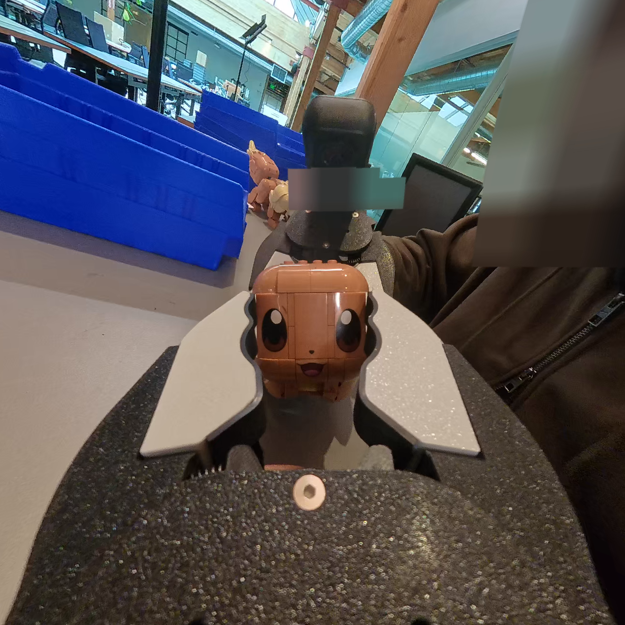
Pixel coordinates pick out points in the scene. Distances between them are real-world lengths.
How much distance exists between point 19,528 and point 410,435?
0.153 metres

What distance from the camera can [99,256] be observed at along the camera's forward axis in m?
0.241

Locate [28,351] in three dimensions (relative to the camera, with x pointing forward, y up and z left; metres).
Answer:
(0.154, -0.023, 0.165)

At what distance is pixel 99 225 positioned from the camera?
0.254m

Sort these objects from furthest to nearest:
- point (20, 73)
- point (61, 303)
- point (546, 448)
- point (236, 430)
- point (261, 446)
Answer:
point (20, 73) → point (546, 448) → point (61, 303) → point (261, 446) → point (236, 430)

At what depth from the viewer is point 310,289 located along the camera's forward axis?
0.419 ft

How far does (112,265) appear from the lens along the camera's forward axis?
0.239 m

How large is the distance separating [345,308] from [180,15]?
7.381 metres

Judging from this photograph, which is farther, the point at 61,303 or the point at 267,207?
the point at 267,207

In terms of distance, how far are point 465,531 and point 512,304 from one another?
0.304 metres

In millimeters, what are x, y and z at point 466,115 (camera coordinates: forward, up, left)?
(3740, 2772, -2172)

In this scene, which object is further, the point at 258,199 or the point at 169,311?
the point at 258,199

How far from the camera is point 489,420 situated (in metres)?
0.067

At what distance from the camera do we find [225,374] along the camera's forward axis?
0.261 feet

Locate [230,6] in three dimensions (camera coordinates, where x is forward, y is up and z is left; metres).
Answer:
(4.709, 5.451, 1.458)

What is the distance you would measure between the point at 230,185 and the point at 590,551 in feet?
1.276

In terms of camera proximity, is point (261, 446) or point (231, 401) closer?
point (231, 401)

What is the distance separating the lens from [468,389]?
0.247 ft

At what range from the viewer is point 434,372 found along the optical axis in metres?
0.081

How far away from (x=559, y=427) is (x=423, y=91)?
18.900 ft

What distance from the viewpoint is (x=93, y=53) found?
8.608 ft

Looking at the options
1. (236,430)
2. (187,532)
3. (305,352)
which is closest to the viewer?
(187,532)

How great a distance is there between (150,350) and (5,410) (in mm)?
71
